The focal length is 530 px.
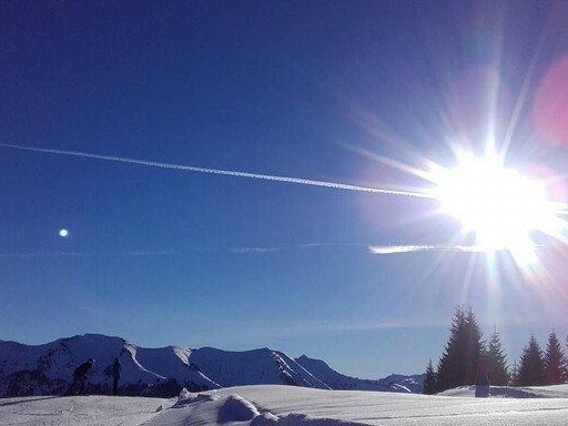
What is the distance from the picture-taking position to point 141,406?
1557 centimetres

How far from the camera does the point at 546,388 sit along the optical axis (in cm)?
1407

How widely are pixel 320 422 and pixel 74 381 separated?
17175 millimetres

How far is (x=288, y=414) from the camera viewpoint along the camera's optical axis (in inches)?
272

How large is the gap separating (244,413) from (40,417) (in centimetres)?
595

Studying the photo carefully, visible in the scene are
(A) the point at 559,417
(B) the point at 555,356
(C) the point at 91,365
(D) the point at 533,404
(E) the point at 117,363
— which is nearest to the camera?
(A) the point at 559,417

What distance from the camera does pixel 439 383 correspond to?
48.9 metres

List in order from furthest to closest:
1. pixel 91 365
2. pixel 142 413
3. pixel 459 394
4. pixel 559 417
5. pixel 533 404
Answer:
1. pixel 91 365
2. pixel 459 394
3. pixel 142 413
4. pixel 533 404
5. pixel 559 417

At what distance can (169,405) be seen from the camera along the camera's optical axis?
15.5 m

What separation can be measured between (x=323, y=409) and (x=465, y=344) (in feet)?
146

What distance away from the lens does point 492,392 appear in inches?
604

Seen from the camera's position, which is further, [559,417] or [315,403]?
[315,403]

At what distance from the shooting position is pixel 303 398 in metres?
10.9

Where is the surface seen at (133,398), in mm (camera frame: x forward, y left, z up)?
(17889, 5064, -6248)

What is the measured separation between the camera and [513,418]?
4.98 meters

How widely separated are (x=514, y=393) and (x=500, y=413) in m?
9.94

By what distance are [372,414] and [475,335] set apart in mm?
45937

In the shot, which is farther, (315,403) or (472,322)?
(472,322)

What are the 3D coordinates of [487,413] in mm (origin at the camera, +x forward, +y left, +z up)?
(5866, -2209, -2174)

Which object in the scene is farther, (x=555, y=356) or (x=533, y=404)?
(x=555, y=356)

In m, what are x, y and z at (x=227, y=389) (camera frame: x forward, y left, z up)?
(18.18, 1.91, -6.02)

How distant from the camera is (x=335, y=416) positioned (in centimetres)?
608

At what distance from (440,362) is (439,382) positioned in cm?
176
